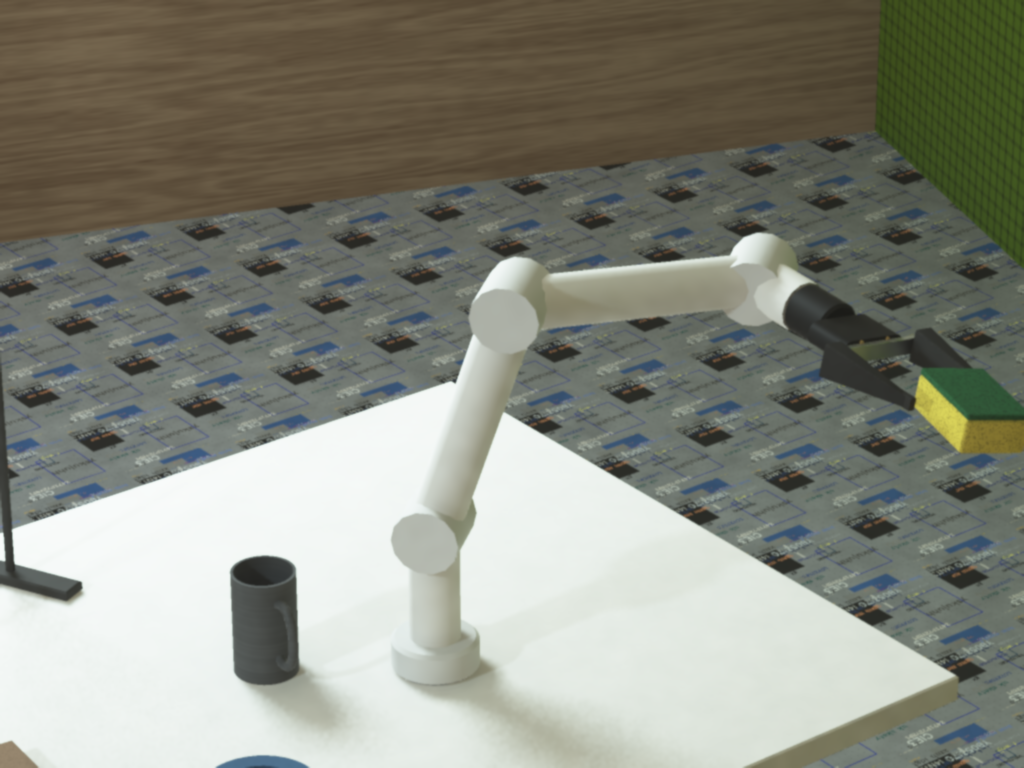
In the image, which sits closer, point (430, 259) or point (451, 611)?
point (451, 611)

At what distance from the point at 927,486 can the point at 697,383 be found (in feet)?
1.727

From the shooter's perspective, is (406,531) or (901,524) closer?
(406,531)

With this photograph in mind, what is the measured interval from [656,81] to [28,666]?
12.218 ft

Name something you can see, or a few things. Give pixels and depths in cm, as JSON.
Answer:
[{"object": "mug", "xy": [264, 619], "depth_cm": 373.2}]

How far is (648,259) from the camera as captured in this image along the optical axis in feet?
22.893

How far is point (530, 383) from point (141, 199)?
39.49 inches

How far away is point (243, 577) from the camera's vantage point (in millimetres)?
3773

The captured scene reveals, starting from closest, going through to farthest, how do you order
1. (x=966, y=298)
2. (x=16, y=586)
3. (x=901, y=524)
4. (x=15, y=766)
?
1. (x=15, y=766)
2. (x=16, y=586)
3. (x=901, y=524)
4. (x=966, y=298)

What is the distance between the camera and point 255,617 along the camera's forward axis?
3.732 meters

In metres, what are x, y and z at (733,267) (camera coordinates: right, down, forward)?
(0.217, -0.114, 3.690)

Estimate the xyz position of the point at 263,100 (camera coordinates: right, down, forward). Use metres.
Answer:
(-0.469, -0.535, 7.093)

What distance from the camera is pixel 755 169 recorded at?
7.361m

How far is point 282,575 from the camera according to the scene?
3776mm

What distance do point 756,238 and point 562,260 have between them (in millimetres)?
3242

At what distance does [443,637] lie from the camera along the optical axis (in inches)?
147.98

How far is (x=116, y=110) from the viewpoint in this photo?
7009 mm

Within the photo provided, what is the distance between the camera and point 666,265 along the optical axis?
366.8cm
